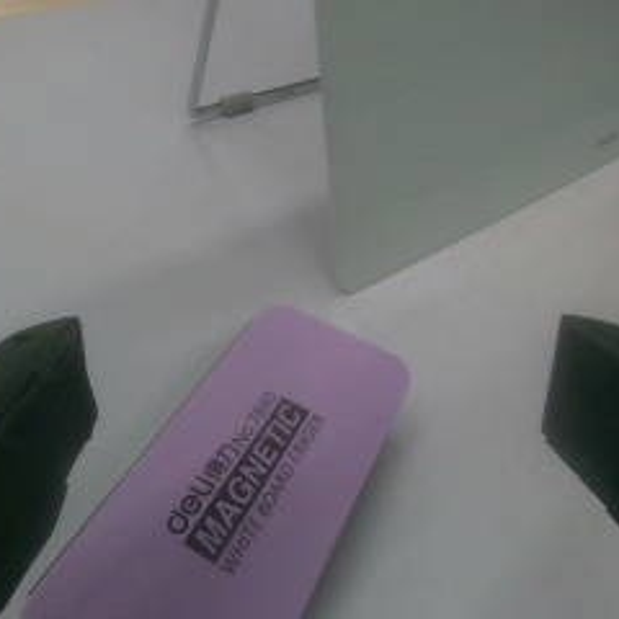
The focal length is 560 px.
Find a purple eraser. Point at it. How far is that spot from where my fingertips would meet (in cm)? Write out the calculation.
Where the fingertips would meet: at (314, 341), depth ≈ 11.2 cm
Purple eraser: at (205, 545), depth ≈ 12.2 cm
Forward = object depth - fingertip depth = 12.2 - 11.2 = 1.0 cm
Right of the fingertips ≈ -2.3 cm
Down from the fingertips ≈ 4.5 cm
Total distance = √(forward² + right² + down²) = √(1.0² + (-2.3)² + 4.5²) = 5.2 cm
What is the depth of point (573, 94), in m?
0.262
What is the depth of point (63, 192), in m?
0.246
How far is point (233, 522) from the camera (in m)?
0.126
